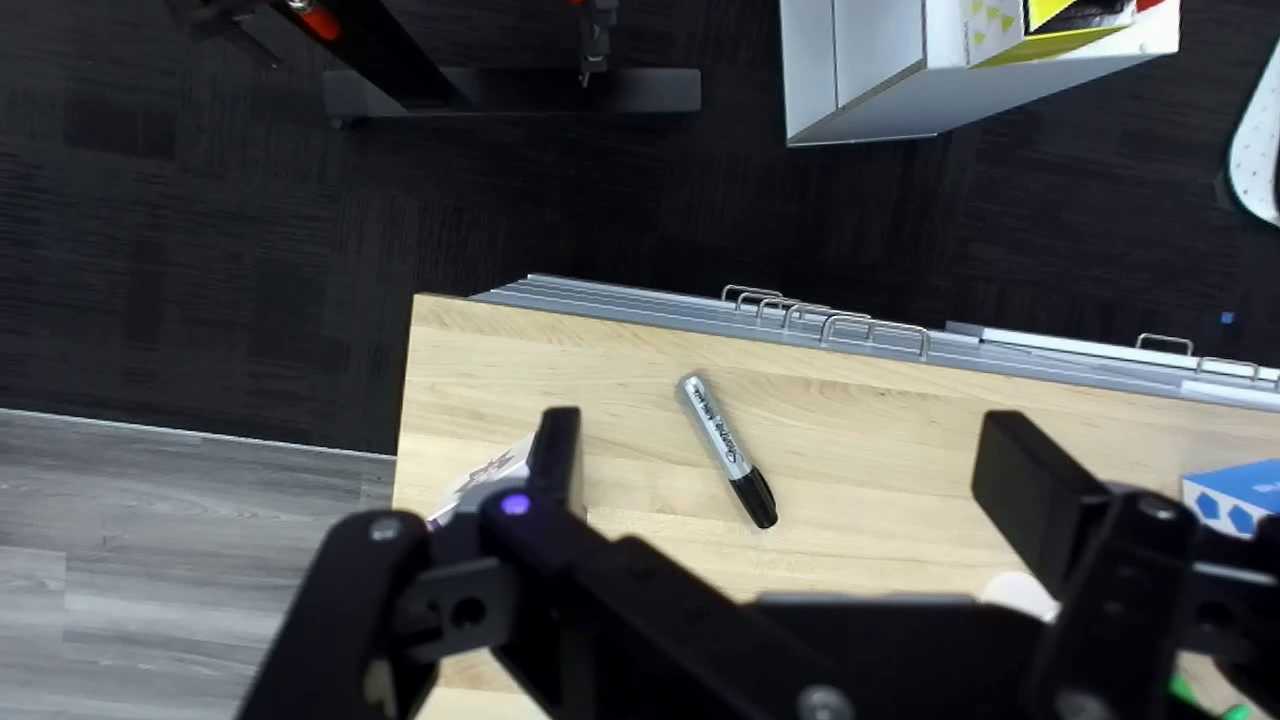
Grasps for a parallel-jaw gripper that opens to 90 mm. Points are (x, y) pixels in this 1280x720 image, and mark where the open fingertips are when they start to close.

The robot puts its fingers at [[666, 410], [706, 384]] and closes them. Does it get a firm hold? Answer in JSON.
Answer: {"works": false, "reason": "off_balance"}

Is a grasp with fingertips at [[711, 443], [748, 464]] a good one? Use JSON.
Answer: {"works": false, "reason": "too_narrow"}

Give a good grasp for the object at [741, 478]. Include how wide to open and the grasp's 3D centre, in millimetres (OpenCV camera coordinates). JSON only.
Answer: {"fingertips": [[704, 463], [748, 436]], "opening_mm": 41, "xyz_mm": [66, 70, 591]}

